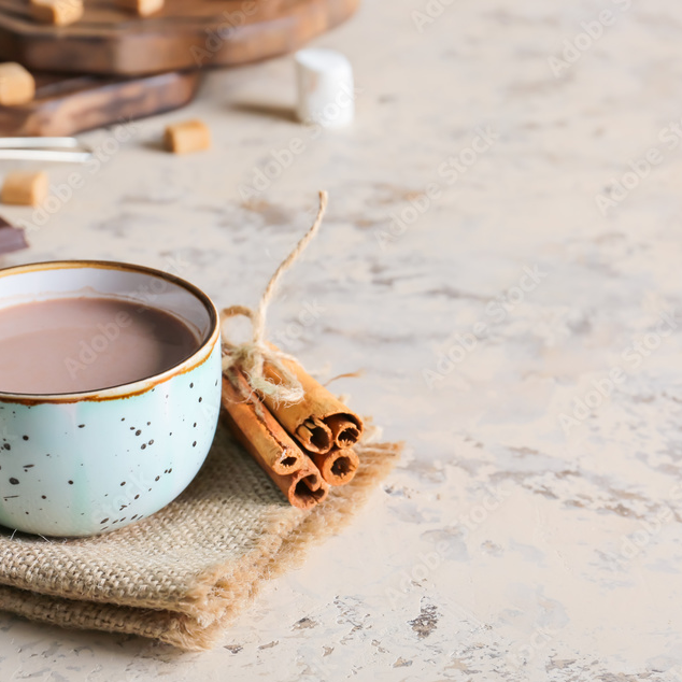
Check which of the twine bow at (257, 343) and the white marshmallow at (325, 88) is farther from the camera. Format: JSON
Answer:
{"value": "white marshmallow"}
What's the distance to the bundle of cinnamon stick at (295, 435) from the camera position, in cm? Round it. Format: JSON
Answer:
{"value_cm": 50}
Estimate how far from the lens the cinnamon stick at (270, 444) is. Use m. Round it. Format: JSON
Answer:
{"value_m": 0.49}
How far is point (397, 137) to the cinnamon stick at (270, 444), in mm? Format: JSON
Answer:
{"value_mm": 335}
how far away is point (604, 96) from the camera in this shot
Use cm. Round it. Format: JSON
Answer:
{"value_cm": 85}
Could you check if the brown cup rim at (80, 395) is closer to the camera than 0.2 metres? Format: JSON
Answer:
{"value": false}
